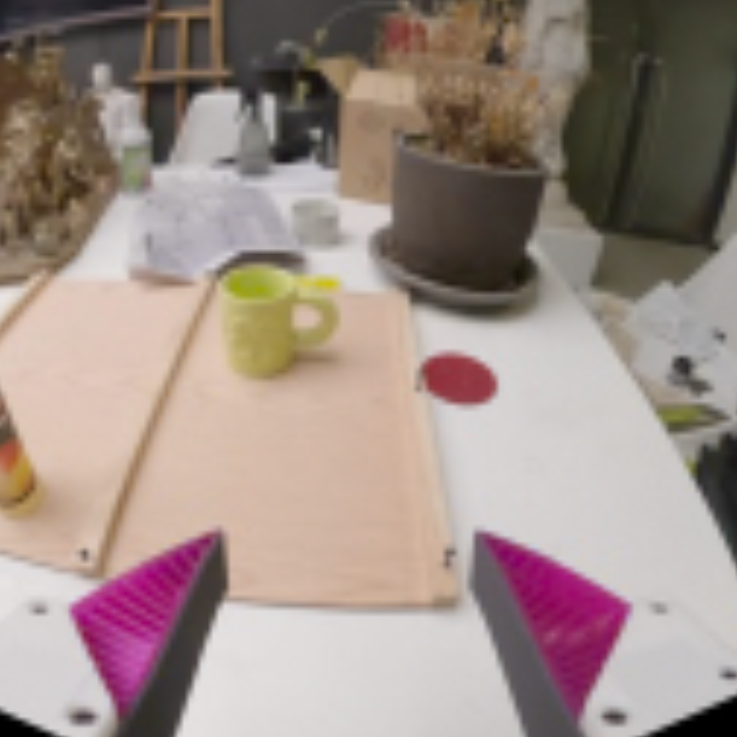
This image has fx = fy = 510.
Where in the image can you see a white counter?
x=576, y=429
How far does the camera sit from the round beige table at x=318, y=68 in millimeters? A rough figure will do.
I'd need a view that shows the round beige table, and this one doesn't.
